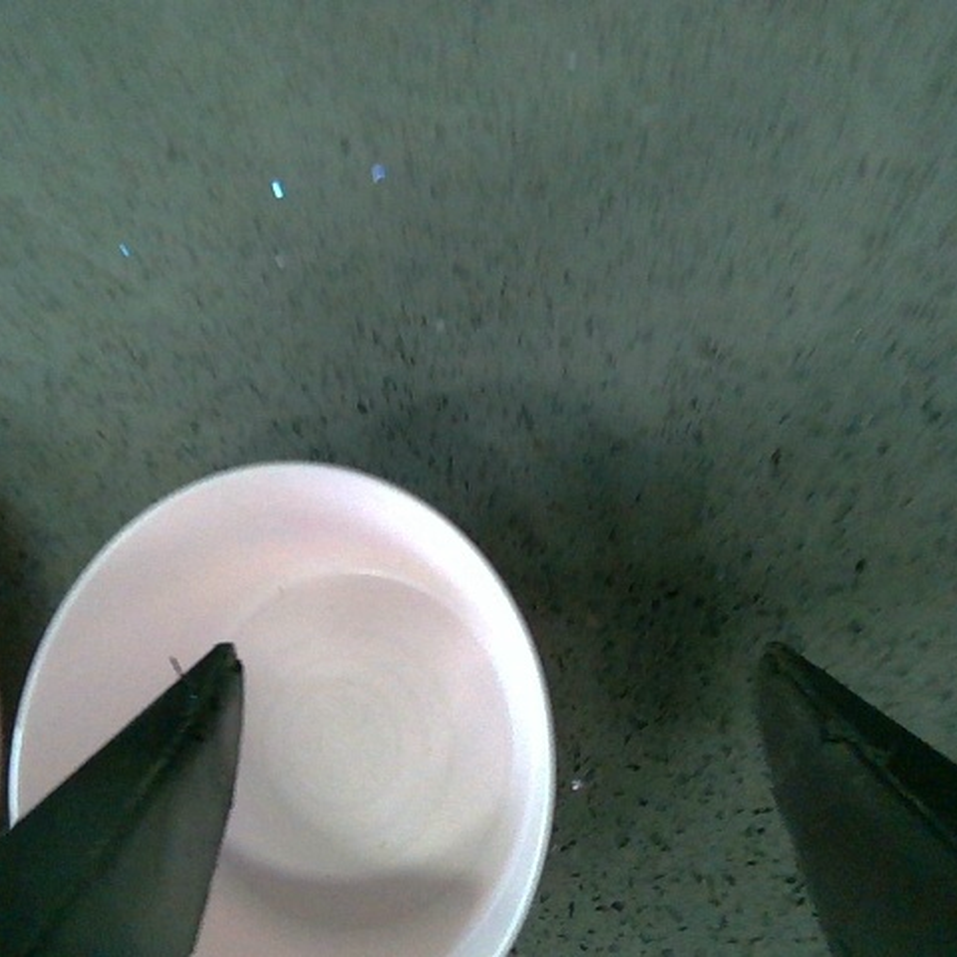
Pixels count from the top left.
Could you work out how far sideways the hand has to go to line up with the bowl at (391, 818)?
Left: 1.7 cm.

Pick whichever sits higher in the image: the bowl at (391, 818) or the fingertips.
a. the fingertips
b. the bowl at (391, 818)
a. the fingertips

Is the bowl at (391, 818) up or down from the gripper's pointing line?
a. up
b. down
b. down

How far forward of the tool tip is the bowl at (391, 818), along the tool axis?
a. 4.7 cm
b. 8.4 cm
a. 4.7 cm

